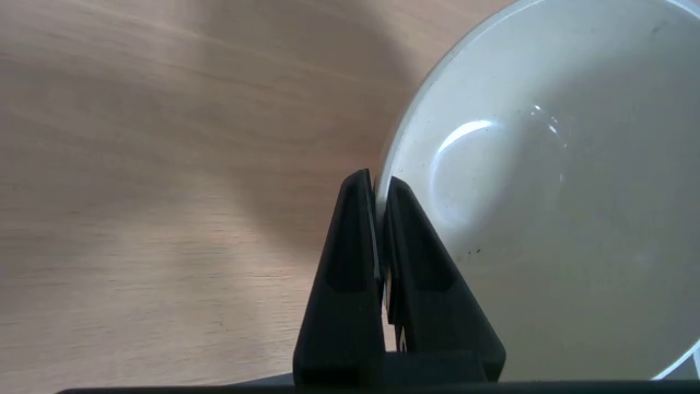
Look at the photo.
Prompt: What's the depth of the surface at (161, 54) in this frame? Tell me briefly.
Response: 13.5 cm.

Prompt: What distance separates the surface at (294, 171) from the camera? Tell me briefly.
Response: The surface at (294, 171) sits about 15.8 cm away.

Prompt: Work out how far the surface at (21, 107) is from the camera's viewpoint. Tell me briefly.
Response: The depth is 11.2 cm.

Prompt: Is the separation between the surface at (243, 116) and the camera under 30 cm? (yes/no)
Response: Yes.

